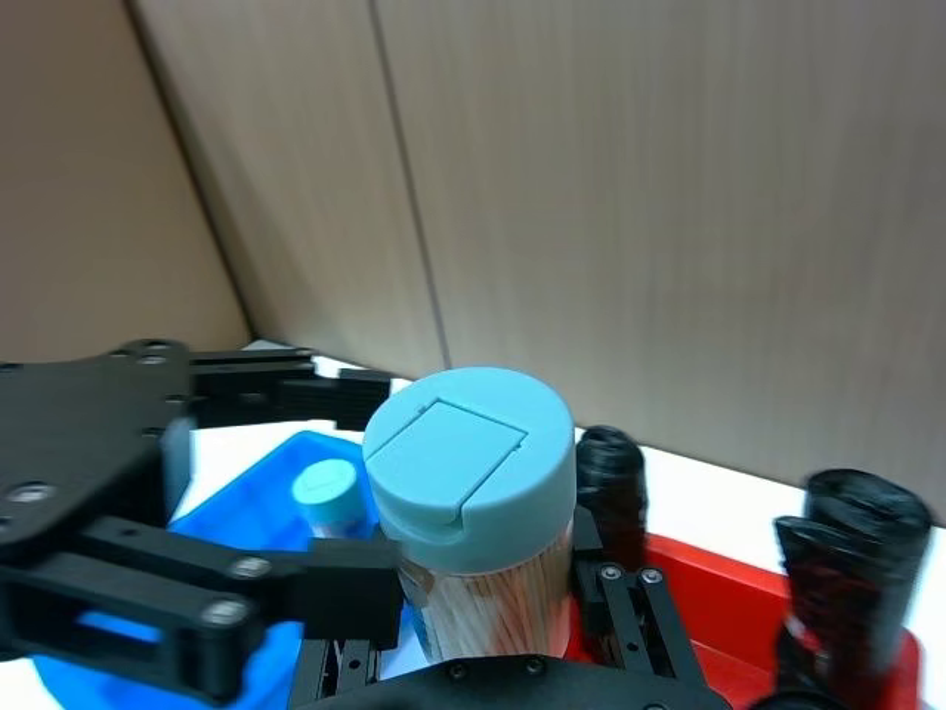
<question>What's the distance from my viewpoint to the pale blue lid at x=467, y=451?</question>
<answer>It's roughly 0.115 m from the lens.</answer>
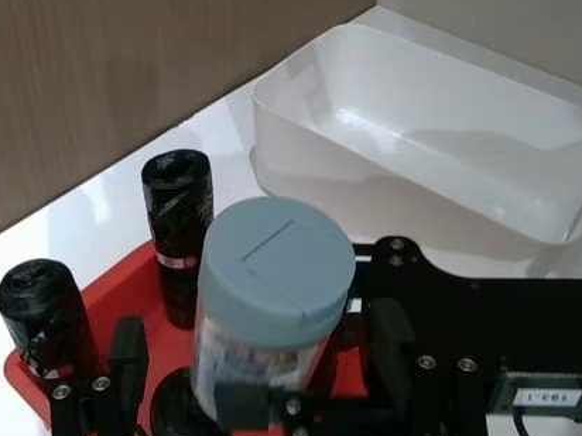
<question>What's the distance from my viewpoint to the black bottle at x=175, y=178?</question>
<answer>It's roughly 0.370 m from the lens.</answer>
